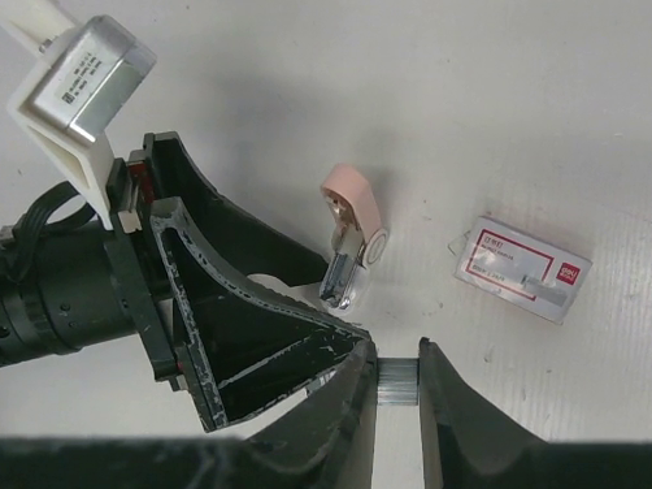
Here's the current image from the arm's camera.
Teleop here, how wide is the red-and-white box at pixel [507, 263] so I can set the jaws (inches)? 1.5 inches.
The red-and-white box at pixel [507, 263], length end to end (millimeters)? 66 millimeters.
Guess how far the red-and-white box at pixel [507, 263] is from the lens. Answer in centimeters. 28.5 centimeters.
